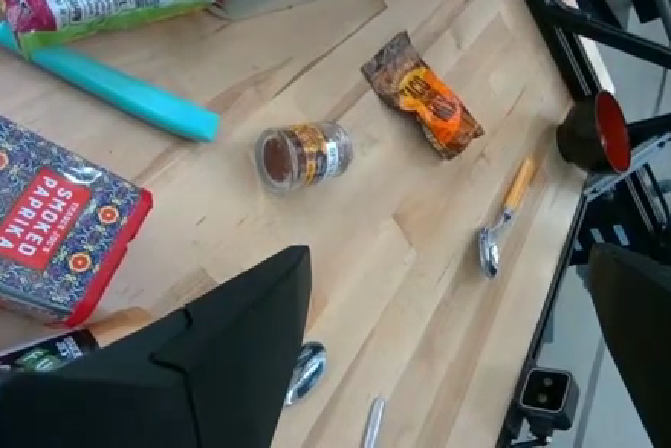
How much distance separates the camera from the small jar seen at (301,153)? Round it. -> Around 12 inches.
Is the small jar seen at (301,153)'s width under 3.2 inches? True or false? -> True.
Please tell me the depth of the paprika box seen at (14,210) as seen from the camera. Round it. -> Around 8 inches.
